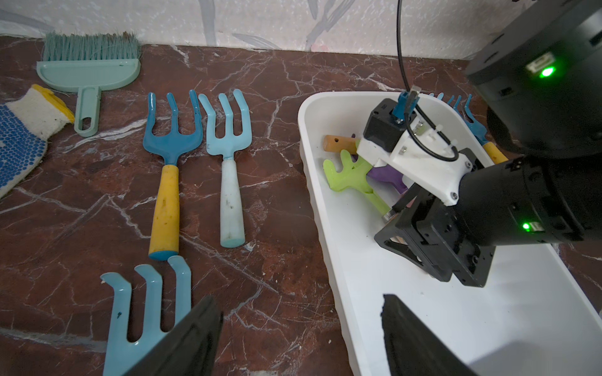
> How far should the hand move laterally to line up with the yellow handle at pixel (166, 220)?
1: 13.6 cm left
2: 13.6 cm right
1: 13.6 cm left
> Is the pale blue hand rake at pixel (224, 145) on the gripper's right or left side?
1: right
2: left
2: left
> Up-down offset from the TCP line to the pale blue hand rake at pixel (224, 145), per the wrist camera?
0.5 cm up
